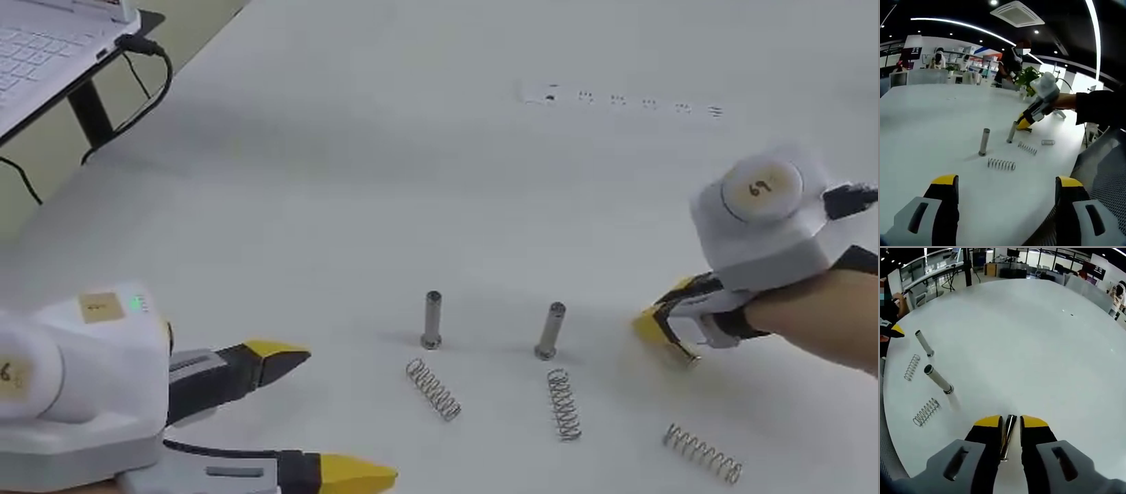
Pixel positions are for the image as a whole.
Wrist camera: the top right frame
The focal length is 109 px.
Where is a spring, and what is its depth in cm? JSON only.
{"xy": [1001, 164], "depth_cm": 20.6}
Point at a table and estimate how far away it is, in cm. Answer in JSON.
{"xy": [940, 118], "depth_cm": 29.3}
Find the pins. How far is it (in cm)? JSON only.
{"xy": [984, 142], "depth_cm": 19.9}
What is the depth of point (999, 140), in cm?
28.4
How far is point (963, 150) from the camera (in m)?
0.208
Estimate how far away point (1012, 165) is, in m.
0.210
